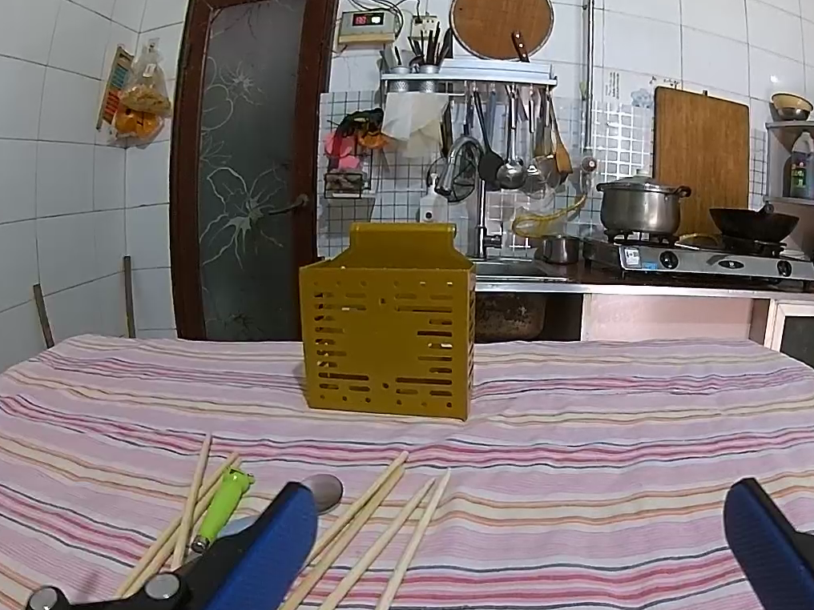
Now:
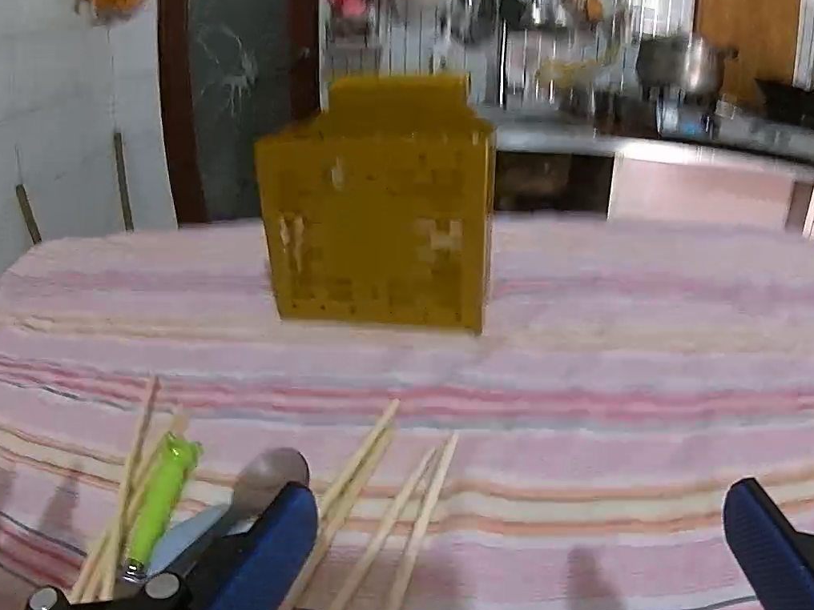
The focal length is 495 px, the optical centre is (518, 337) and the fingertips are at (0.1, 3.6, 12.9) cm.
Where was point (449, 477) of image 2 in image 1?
[445, 494]
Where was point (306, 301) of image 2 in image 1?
[331, 392]
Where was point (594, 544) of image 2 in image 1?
[553, 531]
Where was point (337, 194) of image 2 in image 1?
[358, 310]
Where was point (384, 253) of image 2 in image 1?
[394, 356]
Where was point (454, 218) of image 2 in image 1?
[447, 331]
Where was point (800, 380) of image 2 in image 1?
[722, 433]
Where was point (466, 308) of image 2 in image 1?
[456, 399]
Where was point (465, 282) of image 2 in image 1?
[455, 379]
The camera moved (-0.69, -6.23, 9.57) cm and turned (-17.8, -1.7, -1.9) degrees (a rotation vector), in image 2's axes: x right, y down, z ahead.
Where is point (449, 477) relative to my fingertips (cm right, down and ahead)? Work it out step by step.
Same point in image 1: (445, 494)
Lens distortion: small
With the camera's turn undone = (445, 494) rotated by (17.8, 1.7, 1.9) degrees = (461, 333)
Disparity in y = 333 − 477 = -144 px
Pixels from centre = 333 − 337 = -4 px
Depth = (focal length × move down − pixels from centre × move ahead) ÷ disparity = (495 × (-6.23) − (-4) × 9.57) ÷ (-144) = (-3083.85 − (-38.28)) ÷ (-144) = -3045.57 ÷ (-144) = 21.1 cm
Right of the camera ≈ -3.0 cm
Down from the camera ≈ 6.2 cm
From the fingertips = (right, down, depth) − fingertips = (-3.0, 6.2, 21.1) − (0.1, 3.6, 12.9) = (-3.1, 2.6, 8.2) cm
Is that point where the fingertips would close? no
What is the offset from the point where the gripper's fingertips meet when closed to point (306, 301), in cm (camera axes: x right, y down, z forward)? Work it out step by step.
Same point in image 1: (331, 392)
Lens distortion: too large to triangulate
Estimated depth ≈ 32.2 cm
Right of the camera ≈ -14.8 cm
Down from the camera ≈ -2.5 cm
From the fingertips = (right, down, depth) − fingertips = (-14.8, -2.5, 32.2) − (0.1, 3.6, 12.9) = (-14.9, -6.1, 19.3) cm
Is that point where the fingertips would close? no
